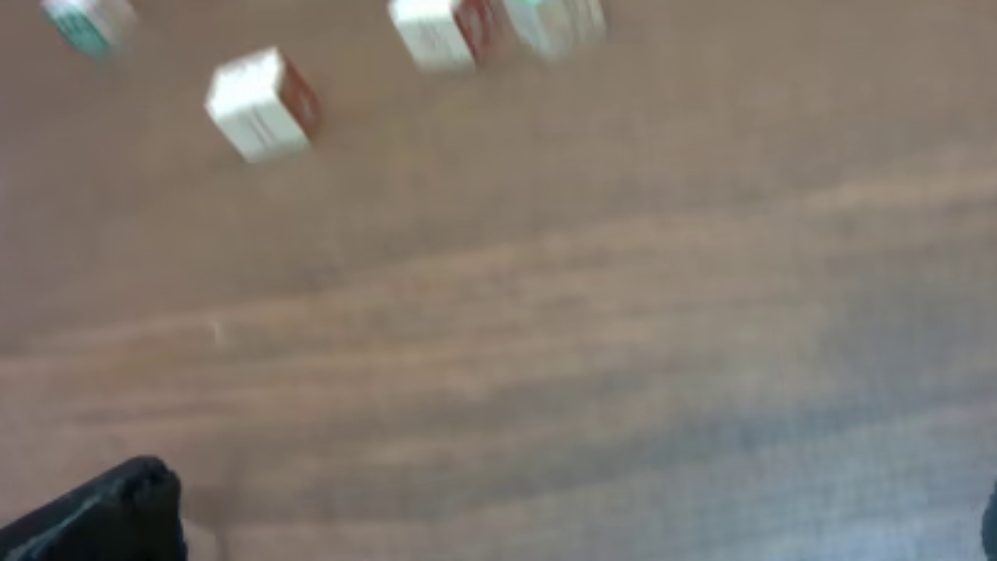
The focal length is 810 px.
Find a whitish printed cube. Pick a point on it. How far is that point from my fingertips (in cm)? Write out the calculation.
Where the fingertips would meet: pixel (602, 504), depth ≈ 9.5 cm
Whitish printed cube: pixel (261, 102), depth ≈ 33.0 cm
Ahead = object depth − fingertip depth = 33.0 − 9.5 = 23.5 cm
Right of the fingertips ≈ -14.1 cm
Down from the fingertips ≈ -7.9 cm
Total distance = √(ahead² + right² + down²) = √(23.5² + (-14.1)² + (-7.9)²) = 28.5 cm
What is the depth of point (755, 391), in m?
0.209
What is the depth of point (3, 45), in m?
0.540
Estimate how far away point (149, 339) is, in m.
0.294
